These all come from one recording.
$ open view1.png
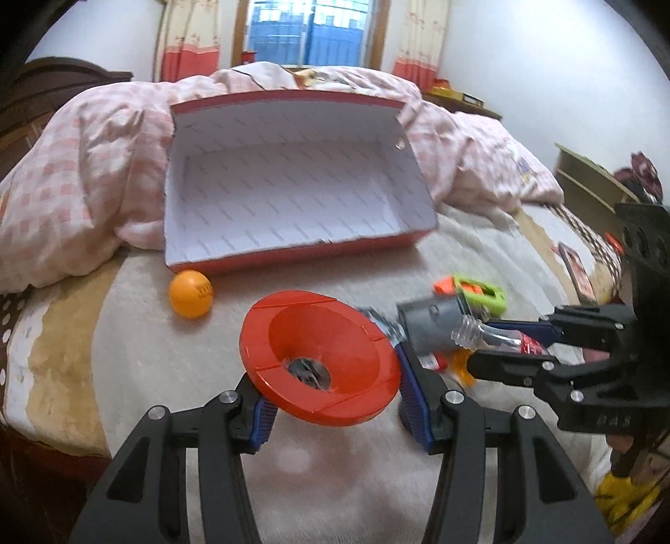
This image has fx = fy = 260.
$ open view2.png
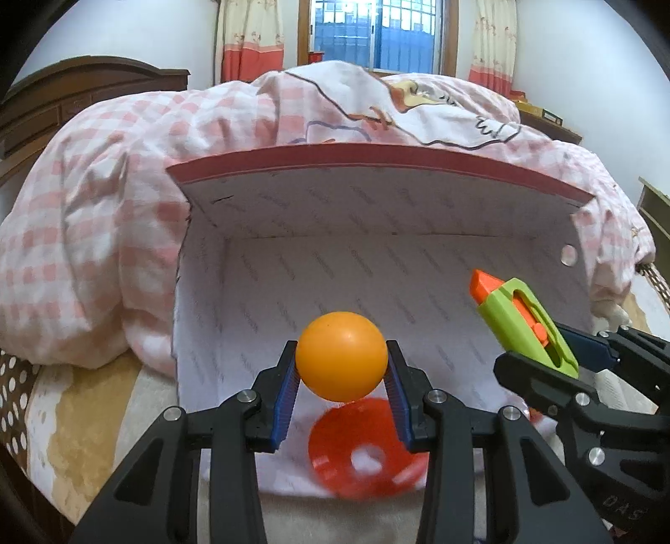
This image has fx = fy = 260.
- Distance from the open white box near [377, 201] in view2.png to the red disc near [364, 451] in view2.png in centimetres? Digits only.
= 14.7
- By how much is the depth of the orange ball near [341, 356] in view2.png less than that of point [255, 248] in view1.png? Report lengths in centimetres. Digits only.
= 16.7
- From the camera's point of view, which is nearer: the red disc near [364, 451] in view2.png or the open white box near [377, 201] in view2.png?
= red disc
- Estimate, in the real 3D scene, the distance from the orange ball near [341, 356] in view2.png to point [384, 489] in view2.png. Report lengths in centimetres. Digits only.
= 8.4
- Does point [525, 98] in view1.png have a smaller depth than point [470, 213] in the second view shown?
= No.
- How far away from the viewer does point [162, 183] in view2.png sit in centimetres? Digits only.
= 14.0
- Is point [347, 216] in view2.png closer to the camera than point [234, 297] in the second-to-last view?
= Yes.
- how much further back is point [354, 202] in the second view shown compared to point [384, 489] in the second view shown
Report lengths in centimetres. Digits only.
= 5.3
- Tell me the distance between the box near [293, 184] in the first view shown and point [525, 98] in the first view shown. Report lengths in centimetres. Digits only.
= 248.3
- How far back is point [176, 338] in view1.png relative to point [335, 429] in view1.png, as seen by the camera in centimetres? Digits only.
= 2.9
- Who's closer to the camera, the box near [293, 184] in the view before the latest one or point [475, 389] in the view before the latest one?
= point [475, 389] in the view before the latest one
